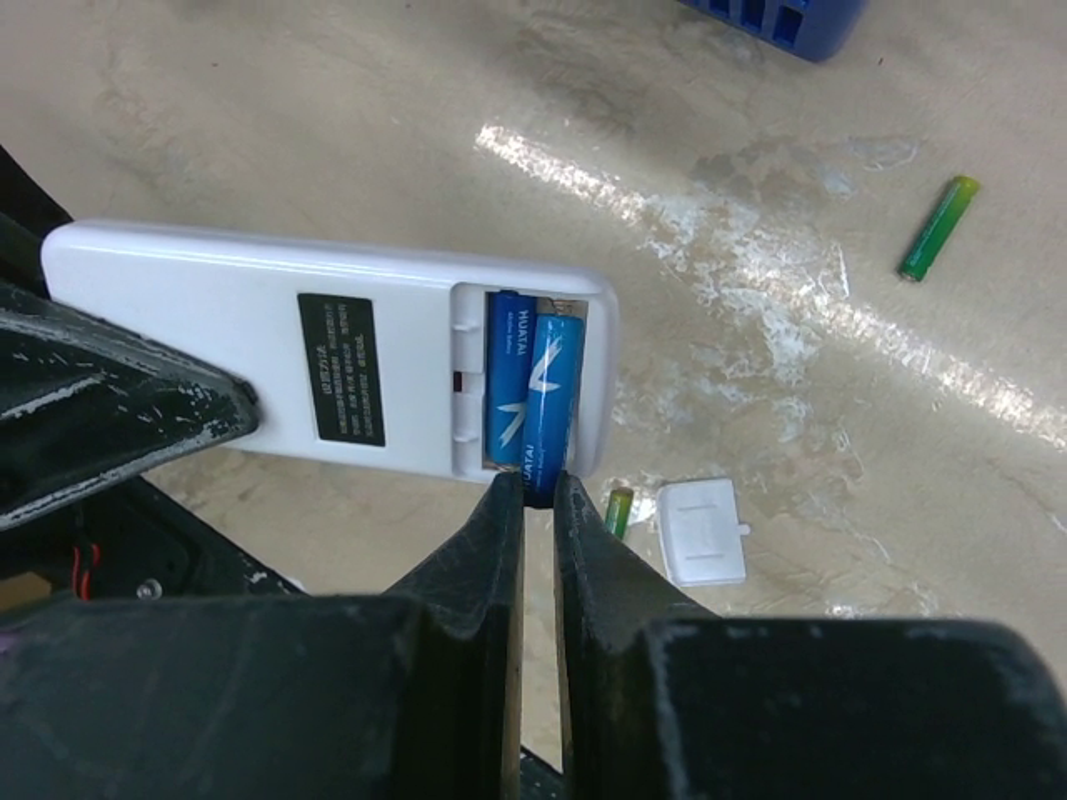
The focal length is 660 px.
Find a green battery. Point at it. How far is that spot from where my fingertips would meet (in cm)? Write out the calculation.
Where the fingertips would meet: pixel (540, 489), depth ≈ 14.9 cm
Green battery: pixel (964, 187), depth ≈ 25.7 cm
Forward = object depth − fingertip depth = 25.7 − 14.9 = 10.8 cm
Right of the fingertips ≈ 16.7 cm
Down from the fingertips ≈ -10.6 cm
Distance = √(forward² + right² + down²) = √(10.8² + 16.7² + (-10.6)²) = 22.5 cm
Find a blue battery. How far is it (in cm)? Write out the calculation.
Location: (557, 342)
Edge pixels: (537, 507), (561, 315)
Apparent size = √((561 − 537)² + (507 − 315)²) = 193 px
Real size ≈ 4.4 cm
Depth = focal length × real size / apparent size = 660 × 4.4 / 193 = 15.0 cm
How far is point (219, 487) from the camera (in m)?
0.38
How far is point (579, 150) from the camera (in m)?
0.31
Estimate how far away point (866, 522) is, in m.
0.28
